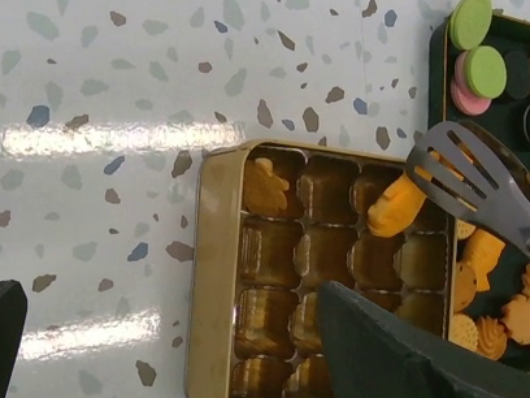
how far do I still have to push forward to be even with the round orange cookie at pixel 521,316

Around 5.6 inches.

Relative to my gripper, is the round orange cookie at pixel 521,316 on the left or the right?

Right.

